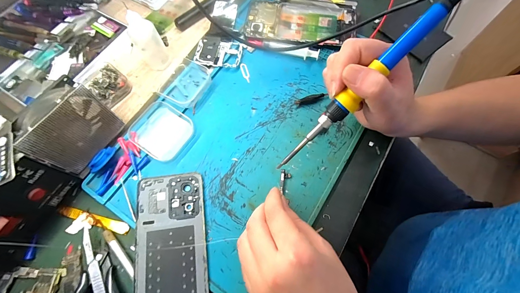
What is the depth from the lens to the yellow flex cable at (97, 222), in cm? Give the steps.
Edges: (60, 208), (129, 230)
Actual size parallel to the image plane ≈ 8.1 cm
Size in pixels = √((129 − 60)² + (230 − 208)²) = 72 px
Focal length ≈ 250 px
Depth = focal length × actual size / size in pixels = 250 × 8.1 / 72 = 28.1 cm
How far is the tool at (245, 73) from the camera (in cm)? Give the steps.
Edges: (241, 63), (248, 83)
Actual size parallel to the image plane ≈ 2.9 cm
Size in pixels = √((248 − 241)² + (83 − 63)²) = 21 px
Depth = focal length × actual size / size in pixels = 250 × 2.9 / 21 = 34.5 cm
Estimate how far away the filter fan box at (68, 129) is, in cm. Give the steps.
Edges: (91, 92), (30, 157)
Actual size parallel to the image plane ≈ 9.7 cm
Size in pixels = √((91 − 30)² + (157 − 92)²) = 89 px
Depth = focal length × actual size / size in pixels = 250 × 9.7 / 89 = 27.2 cm
